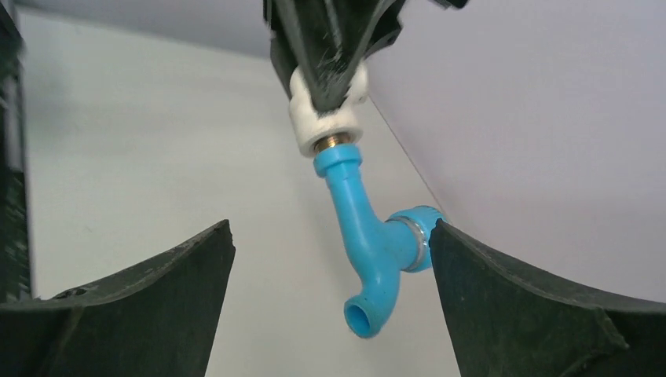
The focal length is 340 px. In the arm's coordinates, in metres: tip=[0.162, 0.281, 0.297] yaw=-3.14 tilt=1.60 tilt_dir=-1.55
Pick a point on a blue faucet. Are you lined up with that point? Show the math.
Blue faucet: at (387, 247)
Where the gripper would land if lowered vertically: (191, 369)
Gap right in the image ≈ 0.036 m
Gap up in the image ≈ 0.004 m
Image right, in the arm's axes = (cos(yaw), sin(yaw)) = (cos(-3.14), sin(-3.14)) = (-1.000, -0.002)
Image up, in the arm's axes = (-sin(yaw), cos(yaw)) = (0.002, -1.000)
Move = gap right × image right + gap up × image up = 0.036 × (-1.000, -0.002) + 0.004 × (0.002, -1.000) = (-0.036, -0.004) m
Goal = tip + move = (0.162, 0.281) + (-0.036, -0.004) = (0.126, 0.277) m
Length of the move = √((-0.036)² + (-0.004)²) = 0.036 m
Lined up (within 0.02 m)? 0.036 ≥ 0.02, so no
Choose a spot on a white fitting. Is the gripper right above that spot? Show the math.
White fitting: at (315, 126)
Where the gripper would land if lowered vertically: (191, 369)
Gap right in the image ≈ -0.013 m (as if seen from straight overhead; perspective puts the point's pixel right of the landing spot)
Gap up in the image ≈ 0.057 m
Image right, in the arm's axes = (cos(yaw), sin(yaw)) = (cos(-3.14), sin(-3.14)) = (-1.000, -0.002)
Image up, in the arm's axes = (-sin(yaw), cos(yaw)) = (0.002, -1.000)
Move = gap right × image right + gap up × image up = -0.013 × (-1.000, -0.002) + 0.057 × (0.002, -1.000) = (0.013, -0.057) m
Goal = tip + move = (0.162, 0.281) + (0.013, -0.057) = (0.175, 0.224) m
Length of the move = √(0.013² + (-0.057)²) = 0.058 m
Lined up (within 0.02 m)? 0.058 ≥ 0.02, so no
